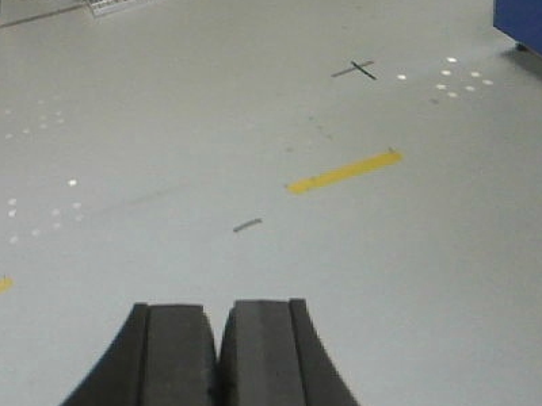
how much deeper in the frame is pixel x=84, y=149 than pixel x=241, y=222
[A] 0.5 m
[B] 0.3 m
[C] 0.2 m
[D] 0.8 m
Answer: B
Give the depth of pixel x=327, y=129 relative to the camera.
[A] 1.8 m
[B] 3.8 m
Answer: A
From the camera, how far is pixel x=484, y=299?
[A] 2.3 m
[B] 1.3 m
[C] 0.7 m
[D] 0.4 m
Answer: B
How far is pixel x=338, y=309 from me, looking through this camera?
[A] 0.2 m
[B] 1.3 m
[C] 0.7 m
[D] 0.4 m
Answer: B
